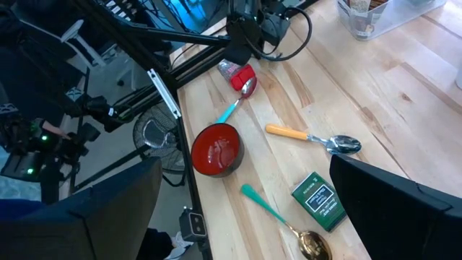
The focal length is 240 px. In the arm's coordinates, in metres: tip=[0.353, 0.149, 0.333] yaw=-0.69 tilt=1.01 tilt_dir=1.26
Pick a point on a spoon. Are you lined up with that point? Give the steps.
Spoon: pixel (313, 245)
Spot straight below the gripper: (346, 239)
Error right in the image: about -0.047 m
Error up in the image: about -0.008 m
Image right, in the arm's axes = (cos(yaw), sin(yaw)) = (cos(-0.69), sin(-0.69)) = (0.771, -0.637)
Image up, in the arm's axes = (-sin(yaw), cos(yaw)) = (0.637, 0.771)
Move = error right * image right + error up * image up = -0.047 * (0.771, -0.637) + (-0.008) * (0.637, 0.771) = (-0.041, 0.024) m
Goal = tip + move = (0.353, 0.149) + (-0.041, 0.024) = (0.312, 0.173) m
Length of the move = sqrt((-0.041)^2 + 0.024^2) = 0.048 m
Lined up (within 0.02 m)? 0.048 >= 0.02, so no
